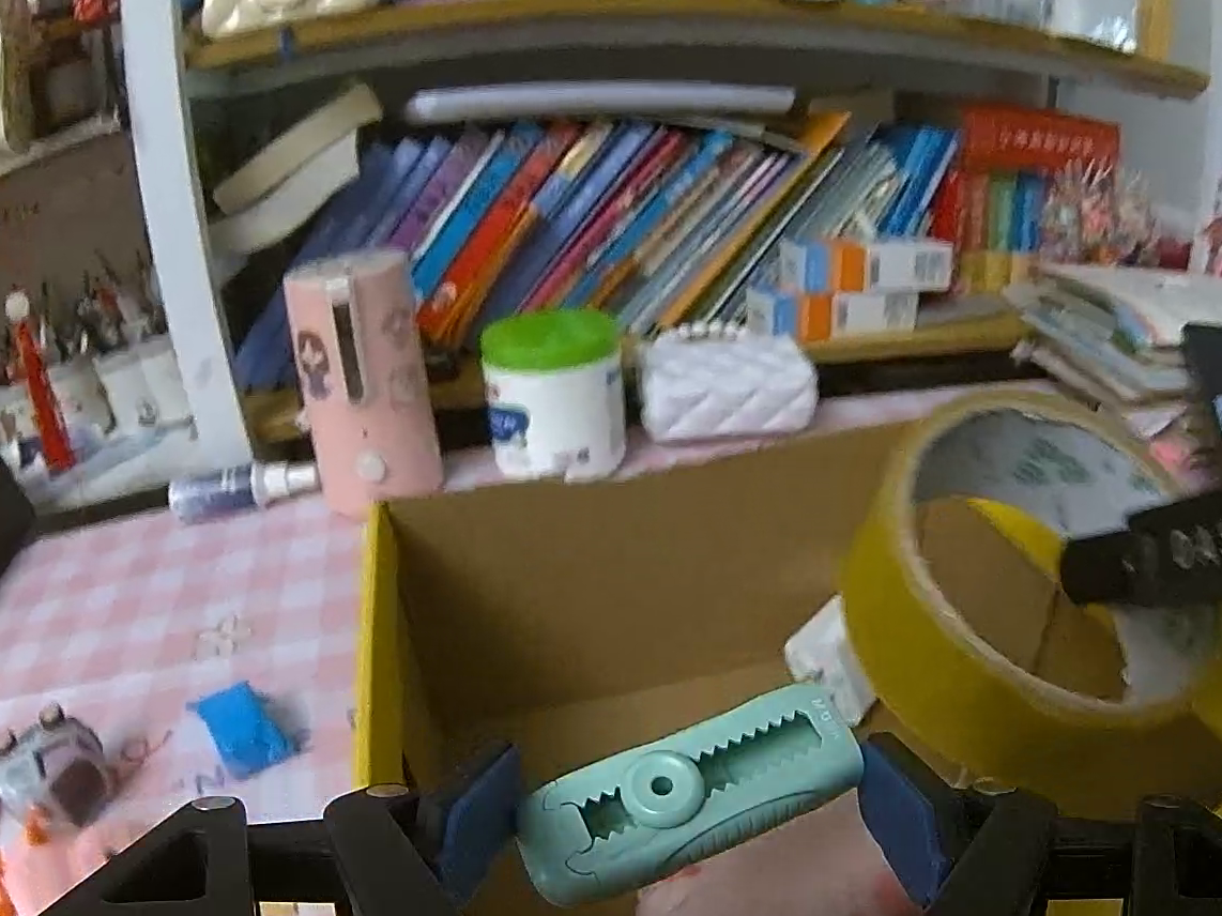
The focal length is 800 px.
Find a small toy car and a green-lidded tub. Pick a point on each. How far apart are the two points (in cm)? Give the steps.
Small toy car: pixel (47, 768), depth ~ 25.8 cm
Green-lidded tub: pixel (555, 394), depth ~ 47.6 cm
Gap across the image ~ 27.9 cm
Depth gap = 47.6 - 25.8 = 21.8 cm
Total distance = sqrt(gap across the image**2 + depth gap**2) = sqrt(27.9**2 + 21.8**2) = 35.4 cm
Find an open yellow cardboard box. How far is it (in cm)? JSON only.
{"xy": [587, 592], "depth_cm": 32.0}
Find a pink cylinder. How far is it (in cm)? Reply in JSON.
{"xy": [363, 378], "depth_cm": 43.9}
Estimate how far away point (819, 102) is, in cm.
64.1
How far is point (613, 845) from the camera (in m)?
0.126
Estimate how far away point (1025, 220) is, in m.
0.754
